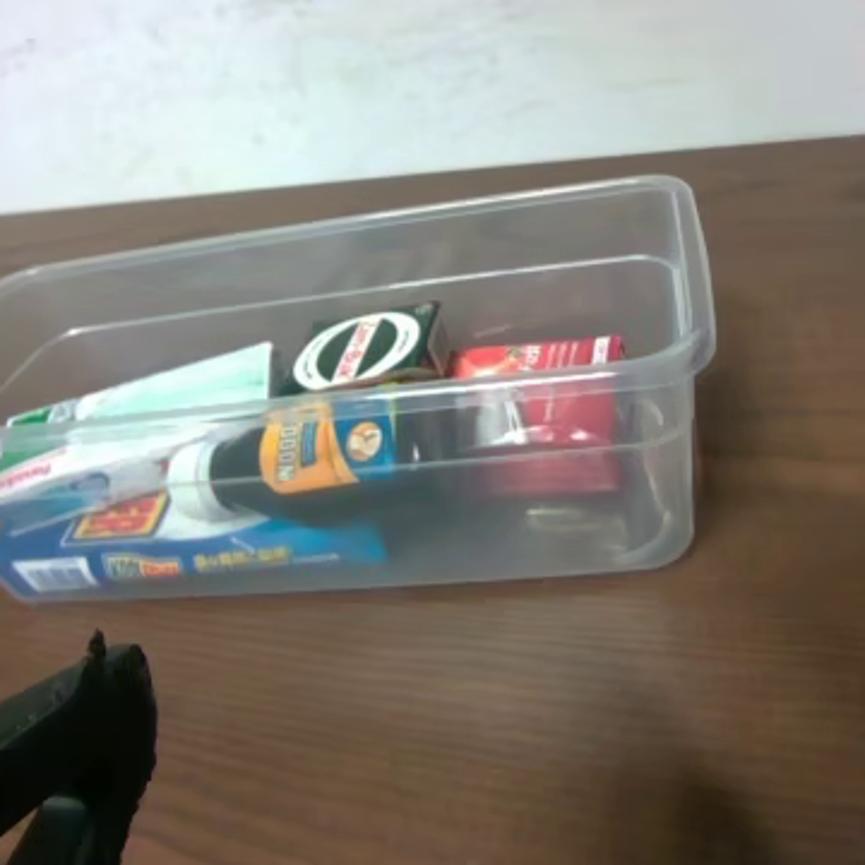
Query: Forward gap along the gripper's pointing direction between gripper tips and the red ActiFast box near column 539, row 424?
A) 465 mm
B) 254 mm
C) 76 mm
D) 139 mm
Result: D
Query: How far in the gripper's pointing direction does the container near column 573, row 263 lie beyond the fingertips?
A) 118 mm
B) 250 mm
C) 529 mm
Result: B
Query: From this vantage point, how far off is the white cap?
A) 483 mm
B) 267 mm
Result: B
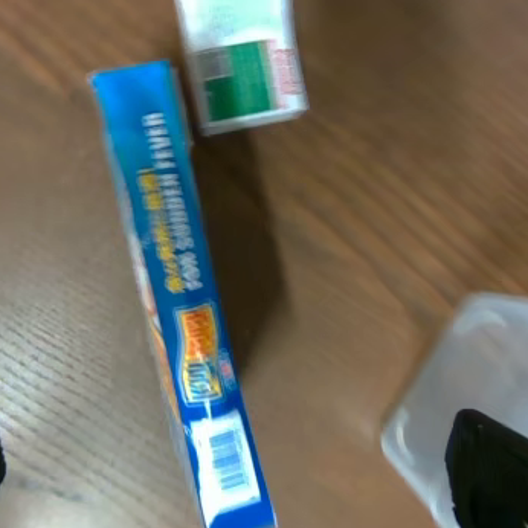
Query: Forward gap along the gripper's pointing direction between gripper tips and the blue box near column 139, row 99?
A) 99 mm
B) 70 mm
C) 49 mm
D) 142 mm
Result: A
